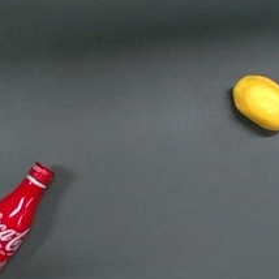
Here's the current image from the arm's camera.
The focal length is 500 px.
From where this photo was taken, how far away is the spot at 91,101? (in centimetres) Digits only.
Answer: 65.5
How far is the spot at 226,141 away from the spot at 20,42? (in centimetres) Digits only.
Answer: 29.8
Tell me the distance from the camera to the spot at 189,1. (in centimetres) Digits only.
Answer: 66.2
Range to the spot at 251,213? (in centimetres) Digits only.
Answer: 64.2
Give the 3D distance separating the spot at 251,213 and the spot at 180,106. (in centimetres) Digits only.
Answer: 16.5
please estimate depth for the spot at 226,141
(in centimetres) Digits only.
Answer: 64.8
